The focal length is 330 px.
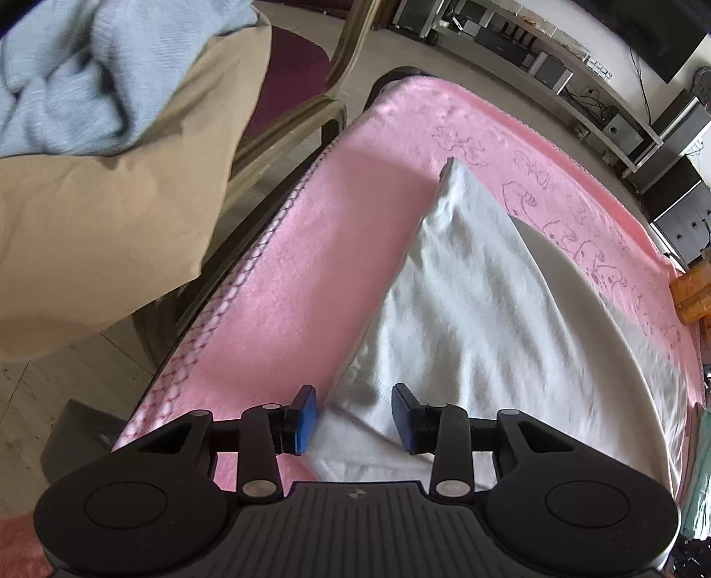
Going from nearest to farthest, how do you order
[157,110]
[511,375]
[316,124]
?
[157,110] < [511,375] < [316,124]

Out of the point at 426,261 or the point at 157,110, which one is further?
the point at 426,261

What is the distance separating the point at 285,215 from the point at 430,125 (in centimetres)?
21.1

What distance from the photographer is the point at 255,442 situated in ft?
0.26

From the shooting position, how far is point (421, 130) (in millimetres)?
300

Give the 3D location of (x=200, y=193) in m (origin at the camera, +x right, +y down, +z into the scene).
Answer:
(-0.084, -0.064, 0.149)

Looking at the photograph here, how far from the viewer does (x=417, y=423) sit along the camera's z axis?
105mm

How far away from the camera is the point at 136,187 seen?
0.386 feet

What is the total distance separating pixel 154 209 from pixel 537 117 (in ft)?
6.98

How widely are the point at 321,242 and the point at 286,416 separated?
0.14m

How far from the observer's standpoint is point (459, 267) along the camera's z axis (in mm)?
214

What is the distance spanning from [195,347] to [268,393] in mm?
48

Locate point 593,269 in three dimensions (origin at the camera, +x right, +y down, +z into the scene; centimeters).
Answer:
(25.8, -5.3, 30.6)

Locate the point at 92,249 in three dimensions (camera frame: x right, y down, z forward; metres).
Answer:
(-0.117, -0.030, 0.107)

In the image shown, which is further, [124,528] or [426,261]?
[426,261]

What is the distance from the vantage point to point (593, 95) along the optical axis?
1.41m

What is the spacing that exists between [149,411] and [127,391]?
0.43m

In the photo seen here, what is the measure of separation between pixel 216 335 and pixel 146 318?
2.39 inches

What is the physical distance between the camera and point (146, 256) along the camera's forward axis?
13.4cm

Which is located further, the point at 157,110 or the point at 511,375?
the point at 511,375

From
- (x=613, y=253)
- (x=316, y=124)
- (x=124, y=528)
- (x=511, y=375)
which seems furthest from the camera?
(x=613, y=253)

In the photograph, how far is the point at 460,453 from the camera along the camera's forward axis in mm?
75

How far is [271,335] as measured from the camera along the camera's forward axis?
0.588ft
